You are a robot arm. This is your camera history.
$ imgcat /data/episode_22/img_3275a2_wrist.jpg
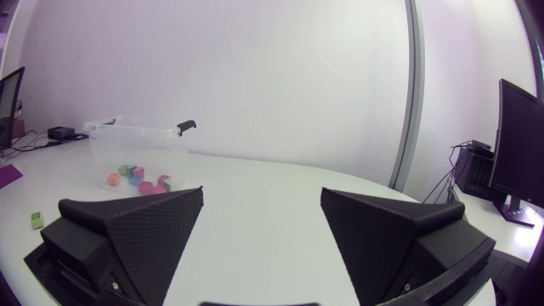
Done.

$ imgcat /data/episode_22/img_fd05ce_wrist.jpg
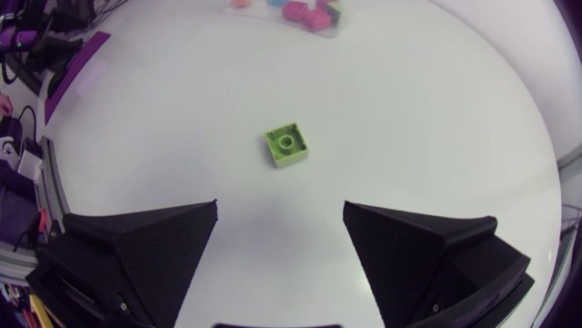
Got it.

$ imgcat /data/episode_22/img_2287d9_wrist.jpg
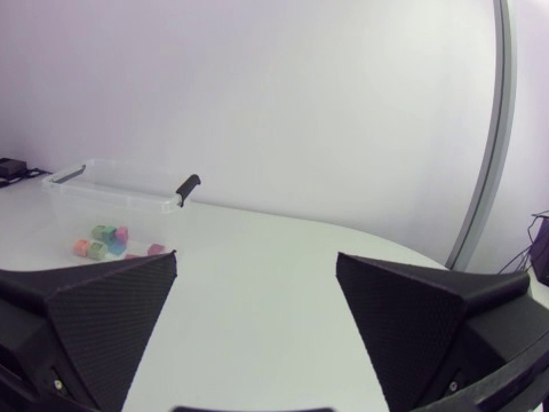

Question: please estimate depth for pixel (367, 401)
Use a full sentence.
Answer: The estimated depth of pixel (367, 401) from the camera is 10.5 inches.

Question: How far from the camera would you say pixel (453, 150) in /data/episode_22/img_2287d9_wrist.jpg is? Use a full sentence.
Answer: Along the camera's viewing axis, pixel (453, 150) in /data/episode_22/img_2287d9_wrist.jpg is 28.8 inches out.

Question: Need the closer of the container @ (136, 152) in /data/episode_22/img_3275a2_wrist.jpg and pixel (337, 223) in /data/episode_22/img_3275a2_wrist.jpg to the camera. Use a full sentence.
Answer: Of the two, the container @ (136, 152) in /data/episode_22/img_3275a2_wrist.jpg and pixel (337, 223) in /data/episode_22/img_3275a2_wrist.jpg, the one nearest the camera is pixel (337, 223) in /data/episode_22/img_3275a2_wrist.jpg.

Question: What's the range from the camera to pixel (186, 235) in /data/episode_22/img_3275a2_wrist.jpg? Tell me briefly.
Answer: Pixel (186, 235) in /data/episode_22/img_3275a2_wrist.jpg is at a depth of 3.2 inches.

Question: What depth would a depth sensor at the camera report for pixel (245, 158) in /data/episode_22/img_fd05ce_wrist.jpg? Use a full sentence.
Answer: The distance from the camera to pixel (245, 158) in /data/episode_22/img_fd05ce_wrist.jpg is 8.2 inches.

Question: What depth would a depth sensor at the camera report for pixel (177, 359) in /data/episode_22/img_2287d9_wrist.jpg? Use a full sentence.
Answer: The estimated depth of pixel (177, 359) in /data/episode_22/img_2287d9_wrist.jpg from the camera is 11.7 inches.

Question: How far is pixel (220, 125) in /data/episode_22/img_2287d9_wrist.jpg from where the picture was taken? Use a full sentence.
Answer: The camera sees pixel (220, 125) in /data/episode_22/img_2287d9_wrist.jpg at a depth of 28.6 inches.

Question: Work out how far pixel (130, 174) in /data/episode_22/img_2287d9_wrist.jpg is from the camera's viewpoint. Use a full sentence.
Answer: In camera coordinates, pixel (130, 174) in /data/episode_22/img_2287d9_wrist.jpg has a depth of 19.7 inches.

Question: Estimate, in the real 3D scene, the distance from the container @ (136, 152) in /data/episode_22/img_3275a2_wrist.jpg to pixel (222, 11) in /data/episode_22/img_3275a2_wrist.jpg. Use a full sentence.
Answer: A string stretched from the container @ (136, 152) in /data/episode_22/img_3275a2_wrist.jpg to pixel (222, 11) in /data/episode_22/img_3275a2_wrist.jpg would measure 25.9 inches.

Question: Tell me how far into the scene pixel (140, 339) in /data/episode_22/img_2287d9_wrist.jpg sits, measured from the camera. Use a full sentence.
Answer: The distance between the lens and pixel (140, 339) in /data/episode_22/img_2287d9_wrist.jpg is 2.7 inches.

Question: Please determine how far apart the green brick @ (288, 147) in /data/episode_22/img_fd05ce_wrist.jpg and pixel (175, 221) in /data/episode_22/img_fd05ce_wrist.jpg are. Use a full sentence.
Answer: A straight line from the green brick @ (288, 147) in /data/episode_22/img_fd05ce_wrist.jpg to pixel (175, 221) in /data/episode_22/img_fd05ce_wrist.jpg would be 6.1 inches long.

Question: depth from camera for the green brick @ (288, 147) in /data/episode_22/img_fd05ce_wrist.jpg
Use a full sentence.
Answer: Seen from the camera, the green brick @ (288, 147) in /data/episode_22/img_fd05ce_wrist.jpg lies at a depth of 8.2 inches.

